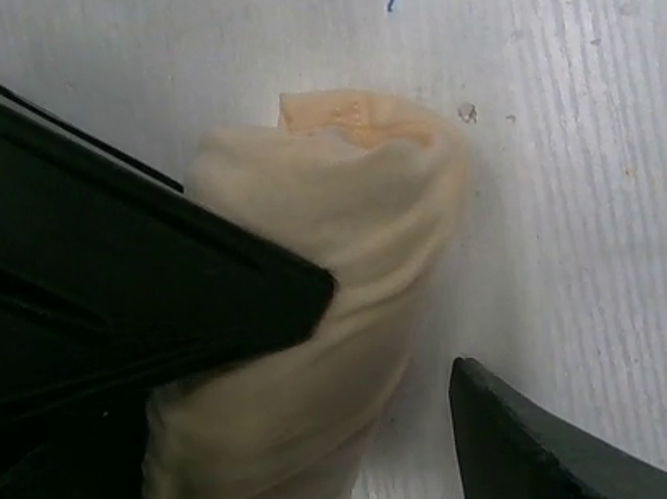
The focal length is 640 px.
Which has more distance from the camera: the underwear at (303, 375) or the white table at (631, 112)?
The white table lies farther out.
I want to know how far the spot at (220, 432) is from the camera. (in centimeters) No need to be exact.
Depth: 11 centimeters.
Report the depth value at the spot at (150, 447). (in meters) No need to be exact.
I'd say 0.12 meters.
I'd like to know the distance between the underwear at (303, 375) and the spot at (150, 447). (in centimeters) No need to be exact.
Just about 3 centimeters.
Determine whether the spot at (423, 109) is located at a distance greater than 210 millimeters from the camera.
No.
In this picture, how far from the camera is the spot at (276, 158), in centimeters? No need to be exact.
11 centimeters, roughly.
